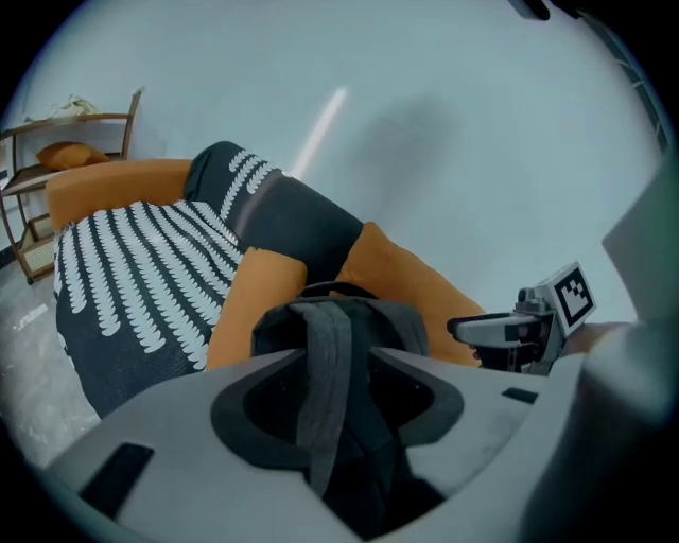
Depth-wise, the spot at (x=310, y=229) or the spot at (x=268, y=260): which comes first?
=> The spot at (x=268, y=260).
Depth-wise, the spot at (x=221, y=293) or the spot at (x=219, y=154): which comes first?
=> The spot at (x=221, y=293).
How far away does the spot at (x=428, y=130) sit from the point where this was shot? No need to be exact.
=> 330 mm.
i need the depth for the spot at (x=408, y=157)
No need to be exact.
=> 378 mm.
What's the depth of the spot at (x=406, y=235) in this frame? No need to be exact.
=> 463 mm.
